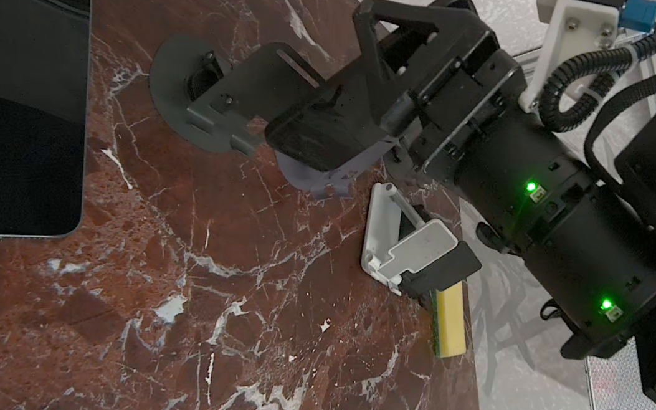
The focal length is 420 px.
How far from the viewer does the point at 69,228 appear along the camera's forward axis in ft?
0.898

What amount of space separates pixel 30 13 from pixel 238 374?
0.818ft

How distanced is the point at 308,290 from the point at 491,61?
28.8 centimetres

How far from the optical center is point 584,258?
16.6cm

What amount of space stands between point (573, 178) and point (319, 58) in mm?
364

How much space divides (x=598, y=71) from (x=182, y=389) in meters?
0.313

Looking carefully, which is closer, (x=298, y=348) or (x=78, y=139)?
(x=78, y=139)

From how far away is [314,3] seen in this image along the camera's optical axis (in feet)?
1.625

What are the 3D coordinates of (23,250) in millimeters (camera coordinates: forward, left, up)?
(261, 151, -22)

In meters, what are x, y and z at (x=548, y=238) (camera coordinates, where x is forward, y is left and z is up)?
(0.177, -0.101, -0.015)

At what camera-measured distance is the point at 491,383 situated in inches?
29.04

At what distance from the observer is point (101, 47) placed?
0.308m

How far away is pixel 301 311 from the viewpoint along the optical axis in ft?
1.337

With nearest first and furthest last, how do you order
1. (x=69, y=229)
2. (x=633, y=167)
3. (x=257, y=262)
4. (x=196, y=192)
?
1. (x=633, y=167)
2. (x=69, y=229)
3. (x=196, y=192)
4. (x=257, y=262)

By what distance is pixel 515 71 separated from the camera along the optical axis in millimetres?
177

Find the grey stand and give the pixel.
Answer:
(182, 96)

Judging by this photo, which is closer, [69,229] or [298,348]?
[69,229]

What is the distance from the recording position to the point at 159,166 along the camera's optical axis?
324 millimetres
